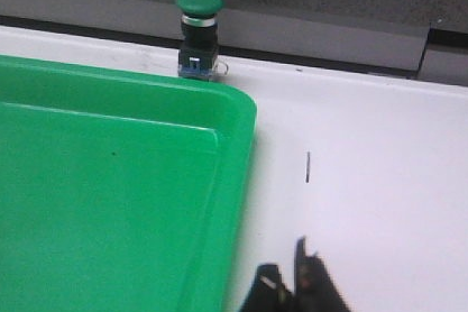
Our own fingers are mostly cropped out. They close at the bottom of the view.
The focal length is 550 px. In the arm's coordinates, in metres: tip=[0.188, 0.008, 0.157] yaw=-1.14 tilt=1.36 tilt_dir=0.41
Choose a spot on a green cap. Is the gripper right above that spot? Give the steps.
Green cap: at (196, 3)
Spot straight below the gripper: below the picture
Gap right in the picture: about -0.067 m
Gap up in the picture: about 0.354 m
Picture right, in the arm's axes = (cos(yaw), sin(yaw)) = (cos(-1.14), sin(-1.14)) = (0.418, -0.909)
Picture up, in the arm's axes = (-sin(yaw), cos(yaw)) = (0.909, 0.418)
Move = gap right * picture right + gap up * picture up = -0.067 * (0.418, -0.909) + 0.354 * (0.909, 0.418) = (0.294, 0.209) m
New position = tip + move = (0.188, 0.008) + (0.294, 0.209) = (0.482, 0.217) m
Distance to move = sqrt(0.294^2 + 0.209^2) = 0.361 m
Lined up (within 0.02 m)? 0.361 >= 0.02, so no
